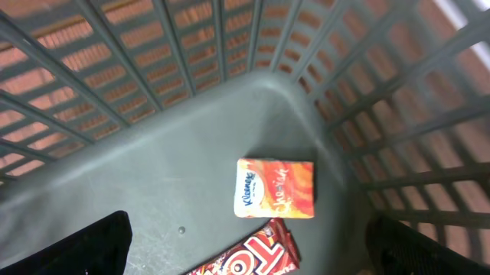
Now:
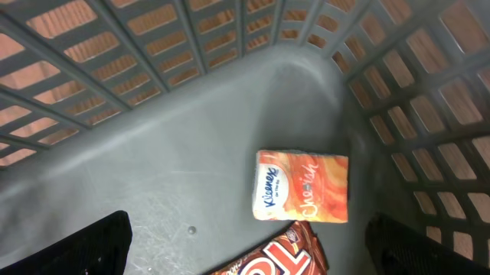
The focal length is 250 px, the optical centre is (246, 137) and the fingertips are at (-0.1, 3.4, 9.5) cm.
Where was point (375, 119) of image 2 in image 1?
[335, 132]
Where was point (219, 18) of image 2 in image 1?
[205, 52]
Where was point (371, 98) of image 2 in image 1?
[330, 115]
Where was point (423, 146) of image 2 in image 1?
[369, 151]
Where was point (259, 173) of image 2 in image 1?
[239, 177]
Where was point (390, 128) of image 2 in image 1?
[346, 138]
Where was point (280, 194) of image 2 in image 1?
[256, 194]
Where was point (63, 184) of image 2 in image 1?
[66, 192]
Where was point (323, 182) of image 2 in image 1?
[292, 183]
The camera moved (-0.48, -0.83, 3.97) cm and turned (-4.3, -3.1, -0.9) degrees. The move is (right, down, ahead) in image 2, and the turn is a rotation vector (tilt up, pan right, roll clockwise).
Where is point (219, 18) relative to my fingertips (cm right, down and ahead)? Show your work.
In image 1: (205, 52)
Lens distortion: small
Corrected for the turn = (205, 52) rotated by (4.3, 3.1, 0.9) degrees = (219, 31)
Shift in y = 31 - 18 = 13 px
Pixels from centre = 31 - 137 = -106 px
Depth = (focal length × move down - pixels from centre × move ahead) / shift = (250 × (-0.83) - (-106) × 3.97) / 13 = (-207.5 - (-420.82)) / 13 = 213.32 / 13 = 16.4 cm
Right of the camera = (x - centre x) × depth / focal length = (219 - 246) × 16.4 / 250 = -1.8 cm
Down from the camera = (y - centre y) × depth / focal length = (18 - 137) × 16.4 / 250 = -7.8 cm
From the fingertips = (right, down, depth) - fingertips = (-1.8, -7.8, 16.4) - (-0.1, 3.4, 9.5) = (-1.7, -11.2, 6.9) cm
Between the fingers? no
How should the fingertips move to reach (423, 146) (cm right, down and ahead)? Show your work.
In image 1: (369, 151)
Lens distortion: small
Corrected for the turn = (369, 151) rotated by (4.3, 3.1, 0.9) degrees = (386, 134)
Shift in x = 386 - 423 = -37 px
Pixels from centre = 386 - 246 = 140 px
Depth = (focal length × move right - pixels from centre × move ahead) / shift = (250 × (-0.48) - 140 × 3.97) / (-37) = (-120 - 555.8) / (-37) = -675.8 / (-37) = 18.3 cm
Right of the camera ≈ 13.1 cm
Down from the camera ≈ 0.6 cm
From the fingertips = (right, down, depth) - fingertips = (13.1, 0.6, 18.3) - (-0.1, 3.4, 9.5) = (13.2, -2.8, 8.8) cm
Between the fingers? no
